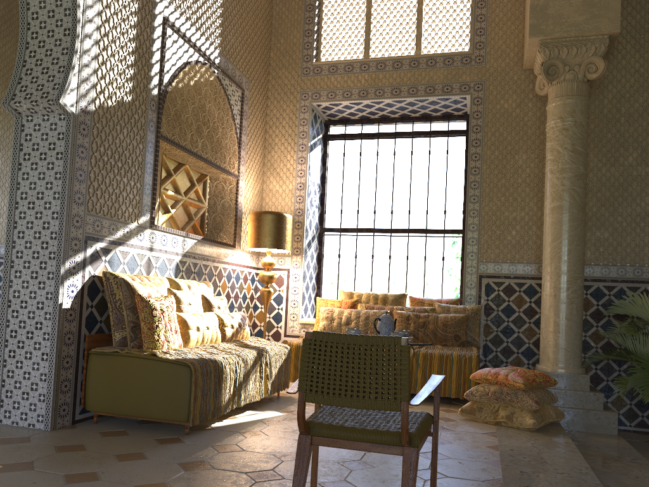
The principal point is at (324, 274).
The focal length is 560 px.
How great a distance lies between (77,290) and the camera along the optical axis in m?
5.73

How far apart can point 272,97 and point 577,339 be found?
6.68m

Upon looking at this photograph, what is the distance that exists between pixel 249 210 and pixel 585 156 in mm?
5406

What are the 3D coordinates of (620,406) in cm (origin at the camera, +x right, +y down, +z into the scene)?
(452, 201, 856)

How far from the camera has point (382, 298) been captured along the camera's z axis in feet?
30.8

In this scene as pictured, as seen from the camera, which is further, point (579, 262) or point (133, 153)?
point (579, 262)

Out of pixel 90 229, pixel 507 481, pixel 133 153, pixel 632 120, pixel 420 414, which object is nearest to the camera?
pixel 420 414

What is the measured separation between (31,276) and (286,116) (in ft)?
19.7

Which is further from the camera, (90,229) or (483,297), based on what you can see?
(483,297)

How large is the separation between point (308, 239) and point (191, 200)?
265 centimetres

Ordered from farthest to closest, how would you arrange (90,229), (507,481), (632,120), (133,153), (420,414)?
(632,120), (133,153), (90,229), (507,481), (420,414)

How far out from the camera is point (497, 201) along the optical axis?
30.3ft

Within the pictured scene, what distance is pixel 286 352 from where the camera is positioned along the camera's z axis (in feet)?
25.9

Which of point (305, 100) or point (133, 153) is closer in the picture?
point (133, 153)

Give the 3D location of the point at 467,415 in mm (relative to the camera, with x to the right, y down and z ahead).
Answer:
(1772, 1737, 6958)

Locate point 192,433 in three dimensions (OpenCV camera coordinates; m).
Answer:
(-1.31, 1.58, 5.60)

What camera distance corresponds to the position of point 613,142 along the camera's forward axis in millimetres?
8809

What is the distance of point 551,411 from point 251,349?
12.6 ft

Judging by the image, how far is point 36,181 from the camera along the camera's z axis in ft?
18.4

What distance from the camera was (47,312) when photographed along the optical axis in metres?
5.48

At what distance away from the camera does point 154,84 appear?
691 centimetres

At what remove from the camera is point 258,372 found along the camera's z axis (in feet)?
22.7

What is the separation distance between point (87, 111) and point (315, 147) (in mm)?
5340
